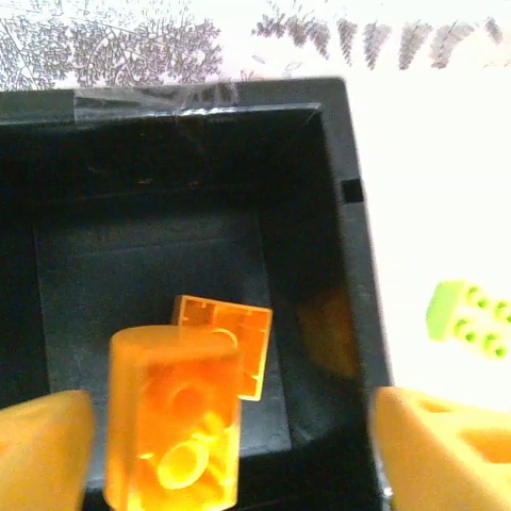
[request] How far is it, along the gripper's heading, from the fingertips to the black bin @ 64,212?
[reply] Approximately 9.7 cm
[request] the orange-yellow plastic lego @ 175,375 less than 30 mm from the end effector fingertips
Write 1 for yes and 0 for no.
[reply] 1
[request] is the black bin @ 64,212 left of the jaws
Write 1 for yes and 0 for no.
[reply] 1
